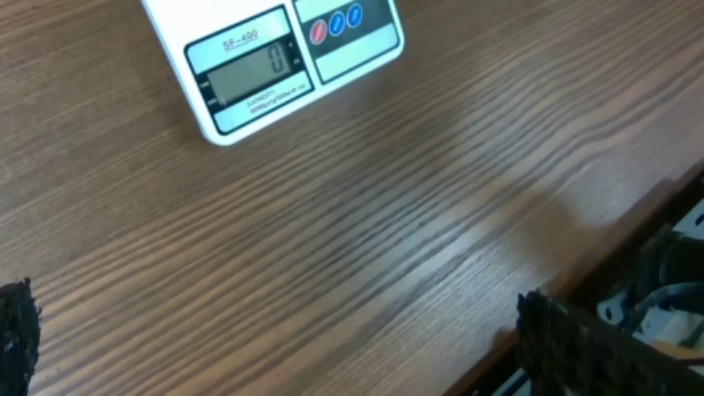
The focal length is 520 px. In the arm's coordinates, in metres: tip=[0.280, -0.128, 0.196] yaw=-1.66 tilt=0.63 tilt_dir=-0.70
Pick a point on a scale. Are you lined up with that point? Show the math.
Scale: pixel (273, 37)
Where the gripper would land, going straight down: (143, 207)
Offset right in the picture: about 0.068 m
Offset up in the picture: about 0.098 m
Picture right, in the arm's axes = (cos(yaw), sin(yaw)) = (cos(-1.66), sin(-1.66)) = (-0.089, -0.996)
Picture up, in the arm's axes = (-sin(yaw), cos(yaw)) = (0.996, -0.089)
Move = offset right * picture right + offset up * picture up = 0.068 * (-0.089, -0.996) + 0.098 * (0.996, -0.089) = (0.092, -0.076) m
Target = tip + move = (0.280, -0.128) + (0.092, -0.076) = (0.372, -0.204) m
Length of the move = sqrt(0.092^2 + (-0.076)^2) = 0.119 m
Lined up (within 0.02 m)? 0.119 >= 0.02, so no
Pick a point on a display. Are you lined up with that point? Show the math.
Display: pixel (259, 67)
Where the gripper would land, going straight down: (143, 207)
Offset right in the picture: about 0.061 m
Offset up in the picture: about 0.081 m
Picture right, in the arm's axes = (cos(yaw), sin(yaw)) = (cos(-1.66), sin(-1.66)) = (-0.089, -0.996)
Picture up, in the arm's axes = (-sin(yaw), cos(yaw)) = (0.996, -0.089)
Move = offset right * picture right + offset up * picture up = 0.061 * (-0.089, -0.996) + 0.081 * (0.996, -0.089) = (0.075, -0.068) m
Target = tip + move = (0.280, -0.128) + (0.075, -0.068) = (0.355, -0.196) m
Length of the move = sqrt(0.075^2 + (-0.068)^2) = 0.101 m
Lined up (within 0.02 m)? 0.101 >= 0.02, so no
